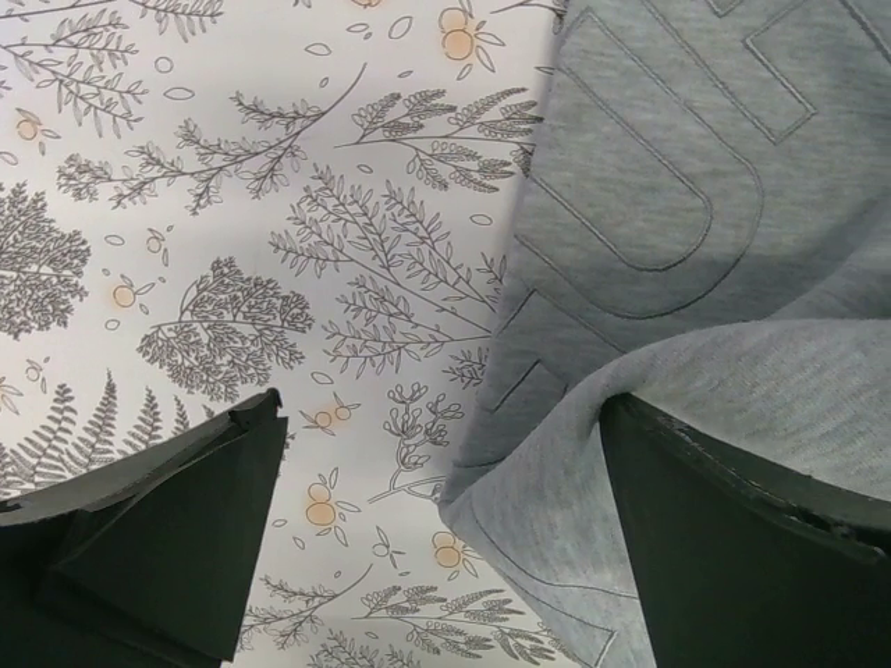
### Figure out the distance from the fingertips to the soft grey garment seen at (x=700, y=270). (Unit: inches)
~4.3 in

